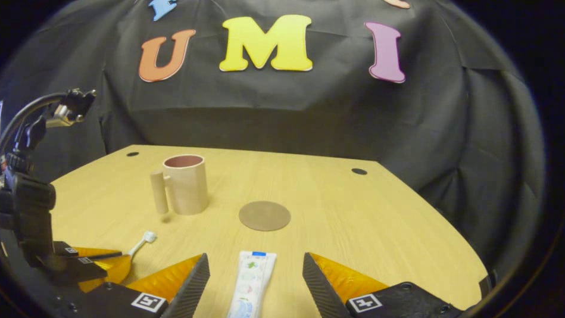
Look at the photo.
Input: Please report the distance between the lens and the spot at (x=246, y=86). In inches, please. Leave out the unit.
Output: 26.1
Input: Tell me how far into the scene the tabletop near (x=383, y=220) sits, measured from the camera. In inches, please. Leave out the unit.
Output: 12.9
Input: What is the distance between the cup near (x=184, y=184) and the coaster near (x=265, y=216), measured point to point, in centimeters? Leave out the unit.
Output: 15.3
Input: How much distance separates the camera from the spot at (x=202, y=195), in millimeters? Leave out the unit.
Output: 311
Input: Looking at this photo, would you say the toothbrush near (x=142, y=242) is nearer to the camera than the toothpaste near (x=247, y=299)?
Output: no
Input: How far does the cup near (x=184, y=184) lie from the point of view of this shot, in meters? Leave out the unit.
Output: 0.281
